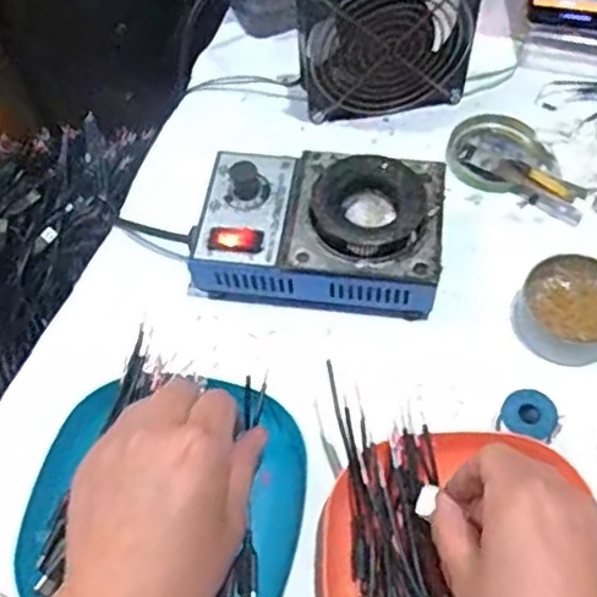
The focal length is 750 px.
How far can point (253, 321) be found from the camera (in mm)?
476

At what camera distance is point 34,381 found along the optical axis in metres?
0.45

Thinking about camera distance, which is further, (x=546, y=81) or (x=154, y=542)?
(x=546, y=81)

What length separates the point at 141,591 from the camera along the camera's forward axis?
307mm

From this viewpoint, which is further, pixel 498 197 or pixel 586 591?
pixel 498 197

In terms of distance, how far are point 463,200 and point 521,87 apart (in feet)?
0.40

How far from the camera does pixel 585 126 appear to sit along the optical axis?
51.3 cm

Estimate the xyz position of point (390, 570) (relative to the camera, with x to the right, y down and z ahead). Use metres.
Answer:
(0.046, 0.135, 0.371)

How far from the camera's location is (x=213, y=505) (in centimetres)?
32.7

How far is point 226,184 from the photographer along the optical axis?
477mm

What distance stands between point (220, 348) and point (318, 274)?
0.249ft

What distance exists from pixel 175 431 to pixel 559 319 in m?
0.24

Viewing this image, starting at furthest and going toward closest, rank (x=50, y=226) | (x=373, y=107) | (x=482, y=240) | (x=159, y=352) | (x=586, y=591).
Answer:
(x=50, y=226), (x=373, y=107), (x=482, y=240), (x=159, y=352), (x=586, y=591)

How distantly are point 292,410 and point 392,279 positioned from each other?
96 millimetres

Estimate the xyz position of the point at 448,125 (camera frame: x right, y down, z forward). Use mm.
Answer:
(111, -128, 548)

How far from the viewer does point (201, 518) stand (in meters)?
0.32

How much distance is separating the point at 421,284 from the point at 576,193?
0.439ft

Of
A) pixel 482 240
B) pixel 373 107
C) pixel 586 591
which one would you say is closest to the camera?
pixel 586 591

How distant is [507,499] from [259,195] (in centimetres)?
24.6

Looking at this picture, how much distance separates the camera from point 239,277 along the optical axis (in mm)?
454

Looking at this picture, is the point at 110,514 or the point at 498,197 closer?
the point at 110,514

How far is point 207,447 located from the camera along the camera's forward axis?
0.33 m

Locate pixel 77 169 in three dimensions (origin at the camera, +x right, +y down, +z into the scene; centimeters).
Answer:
(-23.5, -13.7, 80.2)
